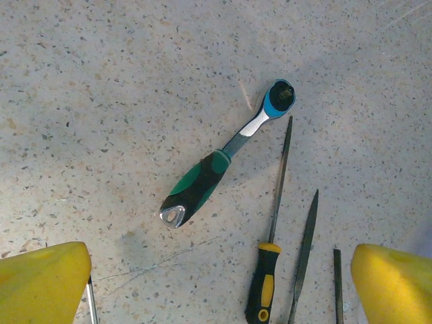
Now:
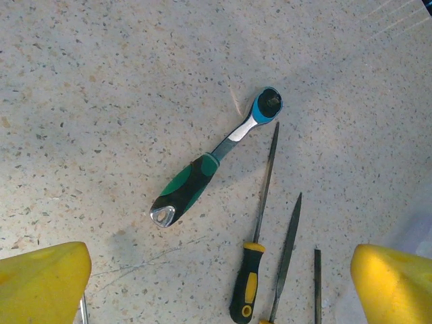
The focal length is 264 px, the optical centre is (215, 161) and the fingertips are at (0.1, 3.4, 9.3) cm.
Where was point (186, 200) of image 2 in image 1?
[197, 199]
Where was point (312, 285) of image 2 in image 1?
[332, 287]
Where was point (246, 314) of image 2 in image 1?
[263, 319]
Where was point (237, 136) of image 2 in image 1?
[249, 131]
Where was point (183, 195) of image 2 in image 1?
[194, 194]
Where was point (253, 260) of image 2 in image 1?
[269, 262]
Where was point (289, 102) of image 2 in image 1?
[303, 95]
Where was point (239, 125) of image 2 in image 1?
[251, 120]
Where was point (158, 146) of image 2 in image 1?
[166, 143]
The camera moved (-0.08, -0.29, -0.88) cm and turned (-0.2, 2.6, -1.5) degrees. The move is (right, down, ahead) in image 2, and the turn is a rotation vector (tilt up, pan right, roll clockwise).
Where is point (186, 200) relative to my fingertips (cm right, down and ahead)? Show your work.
In image 1: (197, 199)
Lens distortion: small
With the camera's turn undone = (197, 199) rotated by (0.2, -2.6, 1.5) degrees = (184, 198)
Disparity in x = 184 − 186 = -2 px, too small to triangulate
Depth by eye ≈ 18.5 cm
Right of the camera = (x − centre x) × depth ÷ focal length = (186 − 215) × 18.5 ÷ 264 = -2.0 cm
Down from the camera = (y − centre y) × depth ÷ focal length = (200 − 161) × 18.5 ÷ 264 = 2.7 cm
Offset = (right, down, depth) − fingertips = (-2.0, 2.7, 18.5) − (0.1, 3.4, 9.3) = (-2.1, -0.7, 9.2) cm
Between the fingers? no
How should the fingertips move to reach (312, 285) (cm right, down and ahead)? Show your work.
In image 1: (332, 287)
Lens distortion: small
With the camera's turn undone = (332, 287) rotated by (0.2, -2.6, 1.5) degrees = (315, 286)
Disparity in x = 315 − 312 = 3 px, too small to triangulate
Depth by eye ≈ 24.3 cm
Right of the camera = (x − centre x) × depth ÷ focal length = (312 − 215) × 24.3 ÷ 264 = 8.9 cm
Down from the camera = (y − centre y) × depth ÷ focal length = (285 − 161) × 24.3 ÷ 264 = 11.4 cm
Offset = (right, down, depth) − fingertips = (8.9, 11.4, 24.3) − (0.1, 3.4, 9.3) = (8.8, 8.0, 15.0) cm
Between the fingers? no
